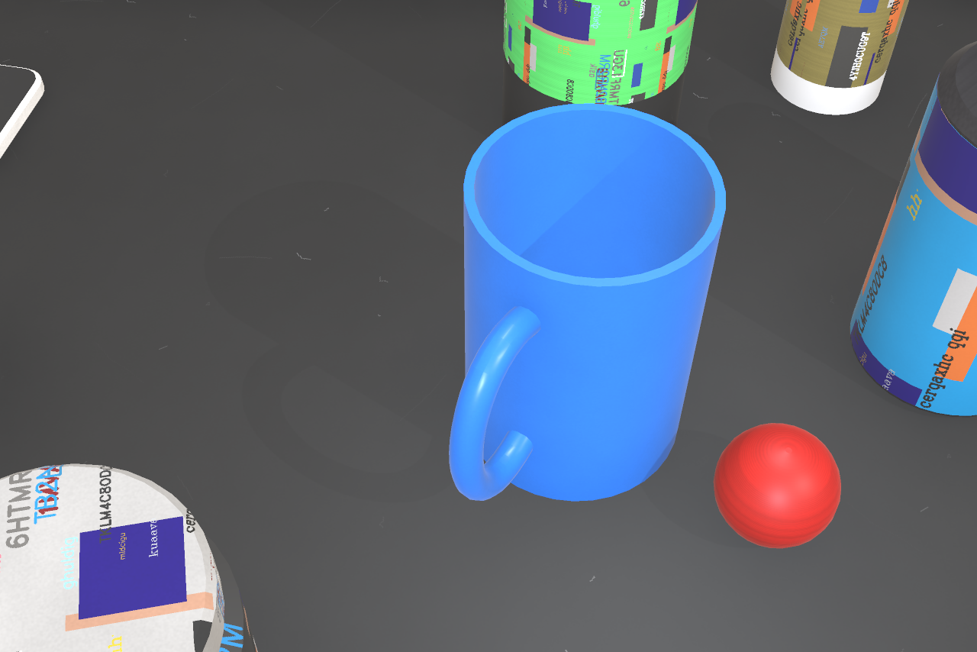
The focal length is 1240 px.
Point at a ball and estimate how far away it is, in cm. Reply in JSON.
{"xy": [777, 485], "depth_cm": 37.9}
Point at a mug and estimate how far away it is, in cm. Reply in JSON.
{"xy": [578, 332], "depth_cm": 34.9}
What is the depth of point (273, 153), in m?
0.53
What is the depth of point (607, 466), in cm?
40.3
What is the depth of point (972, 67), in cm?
37.3
